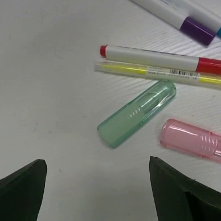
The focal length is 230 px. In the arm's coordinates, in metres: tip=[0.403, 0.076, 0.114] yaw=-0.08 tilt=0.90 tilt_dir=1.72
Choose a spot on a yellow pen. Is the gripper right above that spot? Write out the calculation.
Yellow pen: pixel (178, 76)
Where the gripper would land: (123, 152)
Gap right in the picture ≈ 0.054 m
Gap up in the picture ≈ 0.072 m
Picture right, in the arm's axes = (cos(yaw), sin(yaw)) = (cos(-0.08), sin(-0.08)) = (0.997, -0.080)
Picture up, in the arm's axes = (-sin(yaw), cos(yaw)) = (0.080, 0.997)
Move = gap right × picture right + gap up × picture up = 0.054 × (0.997, -0.080) + 0.072 × (0.080, 0.997) = (0.060, 0.067) m
New position = tip + move = (0.403, 0.076) + (0.060, 0.067) = (0.463, 0.143) m
Length of the move = √(0.060² + 0.067²) = 0.090 m
Lined up (within 0.02 m)? 0.090 ≥ 0.02, so no
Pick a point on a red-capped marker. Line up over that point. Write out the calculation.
Red-capped marker: pixel (167, 58)
Where the gripper would land: (123, 152)
Gap right in the picture ≈ 0.045 m
Gap up in the picture ≈ 0.088 m
Picture right, in the arm's axes = (cos(yaw), sin(yaw)) = (cos(-0.08), sin(-0.08)) = (0.997, -0.080)
Picture up, in the arm's axes = (-sin(yaw), cos(yaw)) = (0.080, 0.997)
Move = gap right × picture right + gap up × picture up = 0.045 × (0.997, -0.080) + 0.088 × (0.080, 0.997) = (0.052, 0.084) m
New position = tip + move = (0.403, 0.076) + (0.052, 0.084) = (0.455, 0.160) m
Length of the move = √(0.052² + 0.084²) = 0.099 m
Already lined up (within 0.02 m)? 0.099 ≥ 0.02, so no
